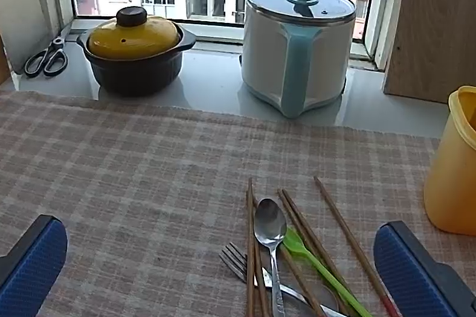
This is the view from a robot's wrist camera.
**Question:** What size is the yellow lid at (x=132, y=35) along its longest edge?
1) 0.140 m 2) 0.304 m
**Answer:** 1

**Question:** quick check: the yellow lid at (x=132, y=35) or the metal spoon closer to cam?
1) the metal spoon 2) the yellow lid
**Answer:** 1

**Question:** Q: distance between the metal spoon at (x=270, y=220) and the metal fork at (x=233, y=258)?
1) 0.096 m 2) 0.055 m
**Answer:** 2

